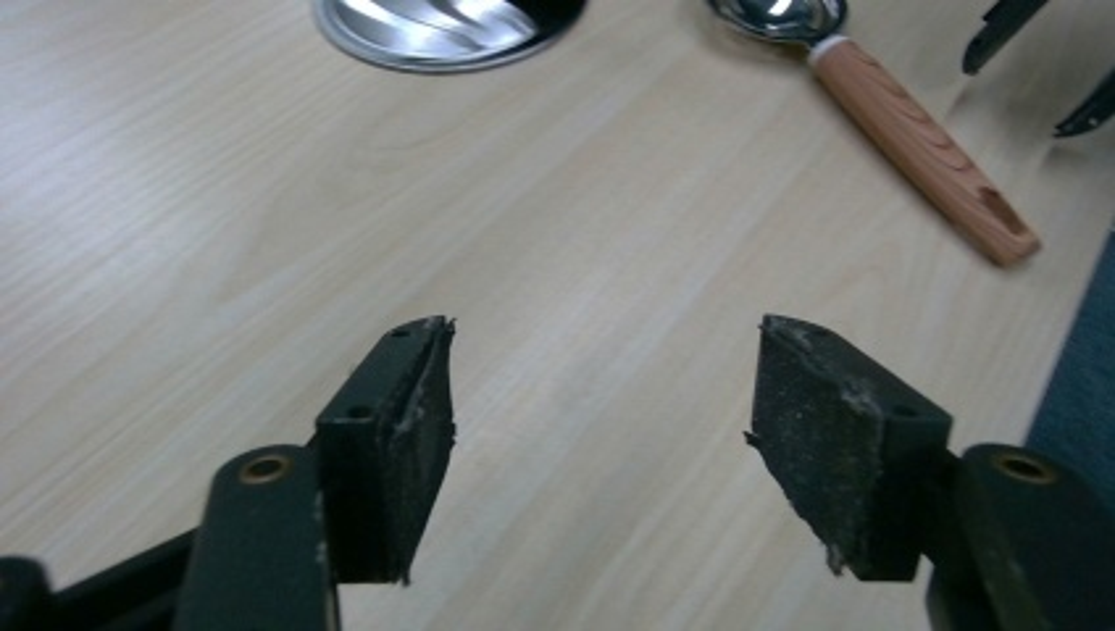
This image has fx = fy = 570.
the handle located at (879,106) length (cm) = 13.2
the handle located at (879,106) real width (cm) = 2.3
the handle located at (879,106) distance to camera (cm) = 25.3
